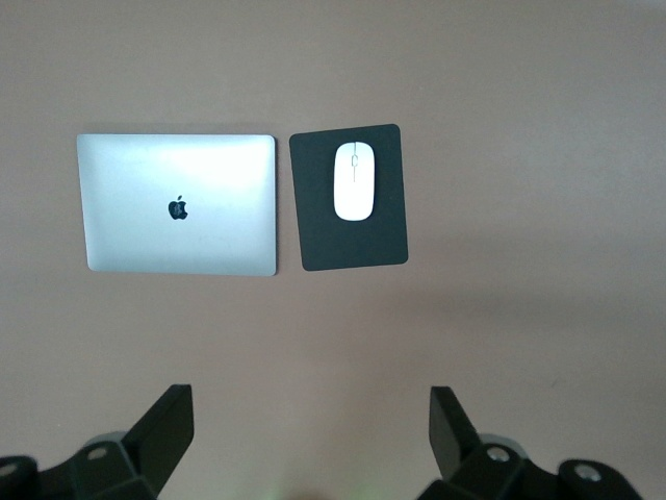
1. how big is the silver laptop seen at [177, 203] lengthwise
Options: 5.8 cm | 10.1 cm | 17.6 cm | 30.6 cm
30.6 cm
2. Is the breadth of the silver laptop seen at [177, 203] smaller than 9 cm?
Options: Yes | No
No
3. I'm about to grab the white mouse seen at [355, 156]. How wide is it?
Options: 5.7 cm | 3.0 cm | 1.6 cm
5.7 cm
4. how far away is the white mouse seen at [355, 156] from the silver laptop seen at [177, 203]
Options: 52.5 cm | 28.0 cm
28.0 cm
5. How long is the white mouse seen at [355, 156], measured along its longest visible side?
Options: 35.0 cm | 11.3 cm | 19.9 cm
11.3 cm
